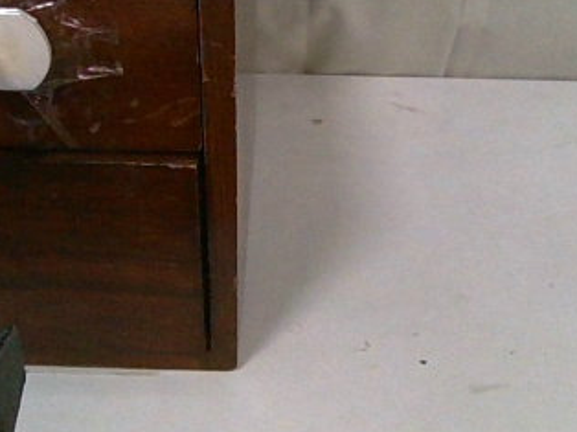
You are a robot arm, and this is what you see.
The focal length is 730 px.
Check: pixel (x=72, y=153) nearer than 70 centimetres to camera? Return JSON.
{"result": true}
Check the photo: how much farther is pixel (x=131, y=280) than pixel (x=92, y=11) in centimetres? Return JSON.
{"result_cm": 6.3}
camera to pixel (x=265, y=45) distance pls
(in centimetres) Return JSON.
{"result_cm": 62.4}
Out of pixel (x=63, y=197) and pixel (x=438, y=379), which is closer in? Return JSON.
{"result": "pixel (x=63, y=197)"}
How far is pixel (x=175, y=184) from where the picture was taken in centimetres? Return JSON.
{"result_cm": 27.7}
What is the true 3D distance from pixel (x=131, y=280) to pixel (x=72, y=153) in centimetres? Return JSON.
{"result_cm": 6.2}
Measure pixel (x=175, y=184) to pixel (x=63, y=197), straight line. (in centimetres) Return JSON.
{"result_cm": 4.5}
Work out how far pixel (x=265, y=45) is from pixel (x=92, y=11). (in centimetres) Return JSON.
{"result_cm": 39.1}
